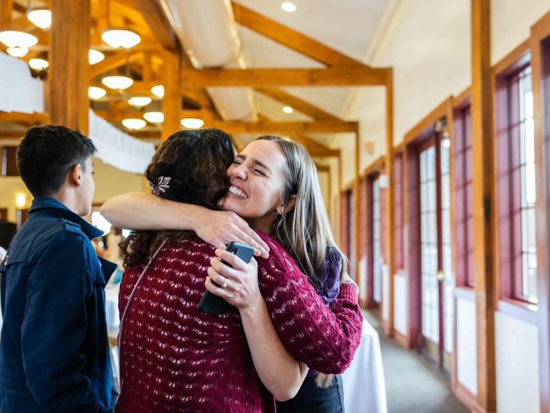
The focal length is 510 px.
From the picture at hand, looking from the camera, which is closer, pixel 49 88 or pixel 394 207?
pixel 49 88

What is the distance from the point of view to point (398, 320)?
641 cm

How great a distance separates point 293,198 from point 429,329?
4.71 m

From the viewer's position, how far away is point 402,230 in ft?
21.9

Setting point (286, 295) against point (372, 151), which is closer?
point (286, 295)

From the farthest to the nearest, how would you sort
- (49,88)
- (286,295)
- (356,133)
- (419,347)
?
(356,133) → (419,347) → (49,88) → (286,295)

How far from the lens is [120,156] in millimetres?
6093

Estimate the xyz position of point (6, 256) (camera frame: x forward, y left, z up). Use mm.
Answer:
(1405, 732, -136)

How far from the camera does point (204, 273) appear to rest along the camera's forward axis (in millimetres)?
961

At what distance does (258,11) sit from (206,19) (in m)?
2.22

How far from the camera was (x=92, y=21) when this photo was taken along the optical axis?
8776 millimetres

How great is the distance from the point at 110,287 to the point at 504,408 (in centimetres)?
337

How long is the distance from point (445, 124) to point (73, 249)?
3.80 m

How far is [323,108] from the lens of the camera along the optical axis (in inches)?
425

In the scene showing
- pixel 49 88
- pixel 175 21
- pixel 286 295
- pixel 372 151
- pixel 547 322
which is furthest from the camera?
pixel 372 151

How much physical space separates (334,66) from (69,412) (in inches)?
238

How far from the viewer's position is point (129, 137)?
21.7ft

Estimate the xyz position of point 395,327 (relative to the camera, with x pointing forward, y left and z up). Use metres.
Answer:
(6.53, -1.53, -1.54)

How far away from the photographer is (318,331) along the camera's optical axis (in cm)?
98

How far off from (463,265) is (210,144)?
138 inches

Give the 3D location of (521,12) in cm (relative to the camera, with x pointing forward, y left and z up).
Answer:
(284, -137, 107)

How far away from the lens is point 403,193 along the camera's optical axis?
6034 millimetres

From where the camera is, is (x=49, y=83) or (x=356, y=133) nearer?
(x=49, y=83)
